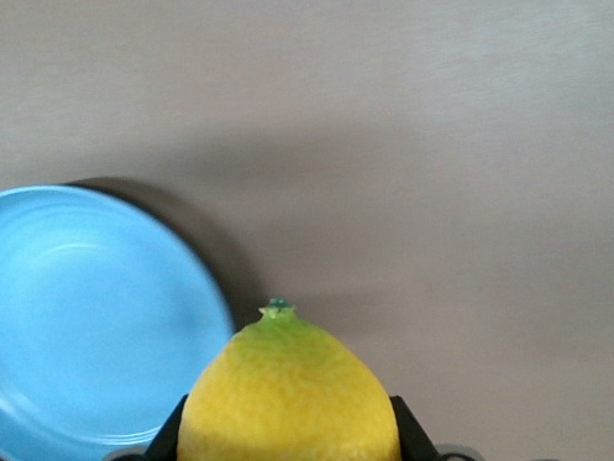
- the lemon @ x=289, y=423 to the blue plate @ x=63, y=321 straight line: 25.0 centimeters
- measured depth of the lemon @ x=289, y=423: 10.6 centimeters
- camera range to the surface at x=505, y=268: 26.5 centimeters
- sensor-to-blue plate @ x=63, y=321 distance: 30.6 centimeters
